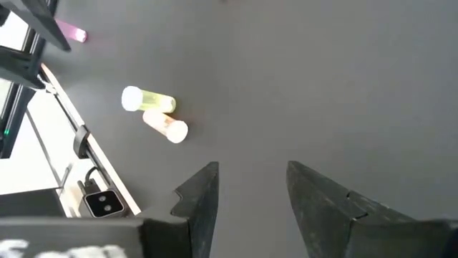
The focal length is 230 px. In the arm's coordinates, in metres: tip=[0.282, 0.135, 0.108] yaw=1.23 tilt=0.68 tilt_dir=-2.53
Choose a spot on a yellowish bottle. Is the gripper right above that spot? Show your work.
Yellowish bottle: at (139, 99)
Spot straight below the gripper: (314, 152)
Offset right in the picture ≈ -0.167 m
Offset up in the picture ≈ 0.053 m
Picture right, in the arm's axes = (cos(yaw), sin(yaw)) = (cos(1.23), sin(1.23)) = (0.334, 0.942)
Picture up, in the arm's axes = (-sin(yaw), cos(yaw)) = (-0.942, 0.334)
Move = offset right × picture right + offset up × picture up = -0.167 × (0.334, 0.942) + 0.053 × (-0.942, 0.334) = (-0.106, -0.140) m
Target = tip + move = (0.282, 0.135) + (-0.106, -0.140) = (0.176, -0.005) m
Length of the move = √((-0.106)² + (-0.140)²) = 0.176 m
Lined up (within 0.02 m)? 0.176 ≥ 0.02, so no
